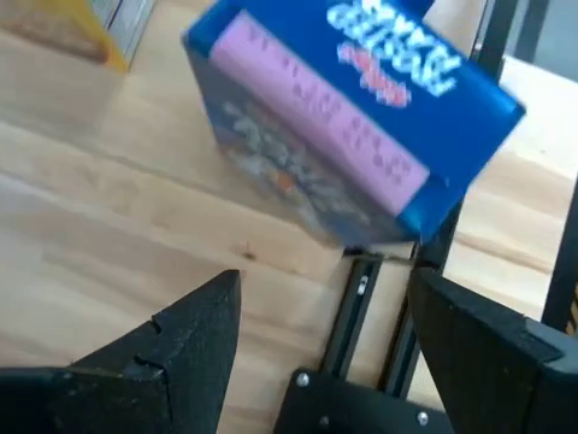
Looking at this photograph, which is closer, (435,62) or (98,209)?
(435,62)

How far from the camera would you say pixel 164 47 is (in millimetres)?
210

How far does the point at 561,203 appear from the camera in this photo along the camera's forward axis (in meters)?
0.38

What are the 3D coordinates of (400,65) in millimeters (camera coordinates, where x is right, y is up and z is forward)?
(26, 35, 90)

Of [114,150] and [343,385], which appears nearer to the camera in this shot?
[114,150]

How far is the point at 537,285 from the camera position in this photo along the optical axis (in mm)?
368

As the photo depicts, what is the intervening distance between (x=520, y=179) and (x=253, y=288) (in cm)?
27.6

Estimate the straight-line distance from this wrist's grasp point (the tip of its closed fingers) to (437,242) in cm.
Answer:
9.4

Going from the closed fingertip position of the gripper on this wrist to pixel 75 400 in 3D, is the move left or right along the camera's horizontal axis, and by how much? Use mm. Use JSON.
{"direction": "left", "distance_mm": 34}

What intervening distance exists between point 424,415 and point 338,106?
32.1 centimetres

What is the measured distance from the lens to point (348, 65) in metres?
0.09

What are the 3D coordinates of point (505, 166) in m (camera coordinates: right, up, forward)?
(0.209, 0.048, 0.374)

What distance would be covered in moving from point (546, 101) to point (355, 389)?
33.4 centimetres

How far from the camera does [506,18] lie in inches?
7.78

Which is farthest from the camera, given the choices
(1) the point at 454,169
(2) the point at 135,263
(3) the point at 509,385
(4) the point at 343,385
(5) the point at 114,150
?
(2) the point at 135,263

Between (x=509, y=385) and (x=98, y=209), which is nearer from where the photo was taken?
(x=509, y=385)

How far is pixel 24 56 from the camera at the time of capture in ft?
0.67

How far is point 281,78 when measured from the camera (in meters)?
0.09

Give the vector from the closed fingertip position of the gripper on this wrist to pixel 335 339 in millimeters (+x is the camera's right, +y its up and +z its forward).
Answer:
(28, -86, 226)

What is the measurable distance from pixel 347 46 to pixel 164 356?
76 millimetres

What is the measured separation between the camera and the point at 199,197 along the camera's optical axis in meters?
0.35

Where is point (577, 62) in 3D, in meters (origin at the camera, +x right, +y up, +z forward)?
(1.034, 0.556, 1.376)

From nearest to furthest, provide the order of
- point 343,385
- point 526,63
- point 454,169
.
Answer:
point 454,169 < point 343,385 < point 526,63

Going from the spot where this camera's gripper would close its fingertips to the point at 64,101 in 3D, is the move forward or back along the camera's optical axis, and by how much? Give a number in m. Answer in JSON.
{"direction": "forward", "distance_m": 0.095}

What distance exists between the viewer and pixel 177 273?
1.130 ft

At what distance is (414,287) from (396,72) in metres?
0.05

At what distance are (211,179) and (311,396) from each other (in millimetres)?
208
